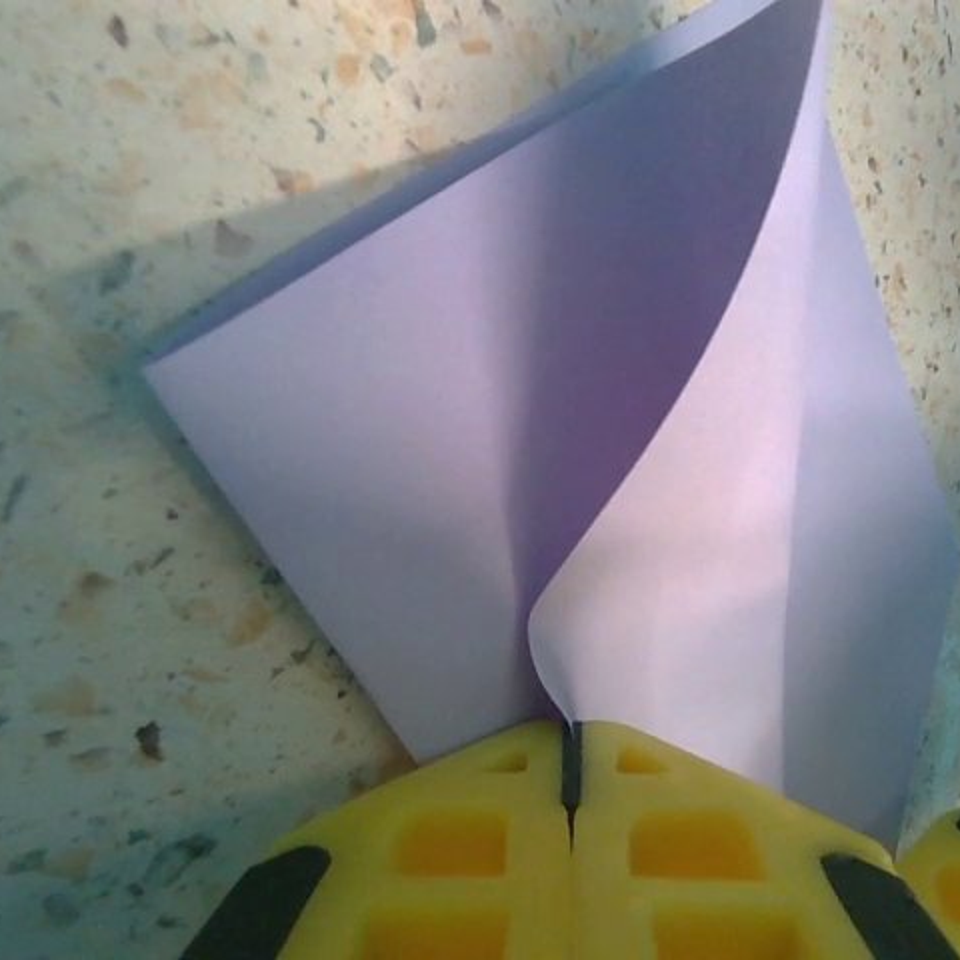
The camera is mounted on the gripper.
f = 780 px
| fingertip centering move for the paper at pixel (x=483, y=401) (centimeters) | 1 left, 4 up |
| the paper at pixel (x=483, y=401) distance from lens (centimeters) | 8 |
